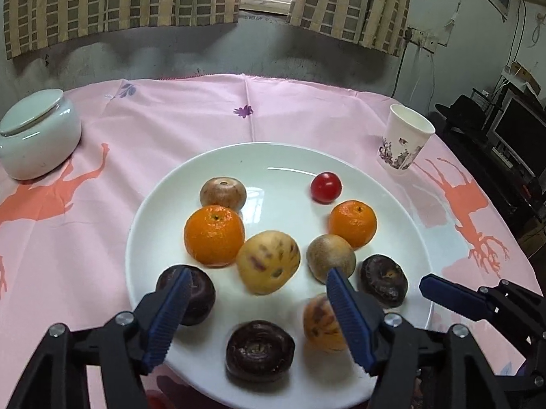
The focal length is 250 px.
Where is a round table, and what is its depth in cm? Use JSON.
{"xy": [299, 110], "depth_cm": 38.5}
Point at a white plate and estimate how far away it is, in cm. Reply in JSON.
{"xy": [291, 163], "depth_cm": 27.0}
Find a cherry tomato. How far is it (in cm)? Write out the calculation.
Pixel: (325, 187)
Edges: (309, 188), (342, 188)
Size in pixels = 342 - 309 = 33 px
Real size ≈ 3.4 cm
Distance = focal length × real size / size in pixels = 250 × 3.4 / 33 = 25.8 cm
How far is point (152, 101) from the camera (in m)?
0.356
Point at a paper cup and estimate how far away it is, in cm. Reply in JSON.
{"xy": [404, 143], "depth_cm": 28.1}
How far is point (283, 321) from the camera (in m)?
0.167
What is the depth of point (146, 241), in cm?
17.6
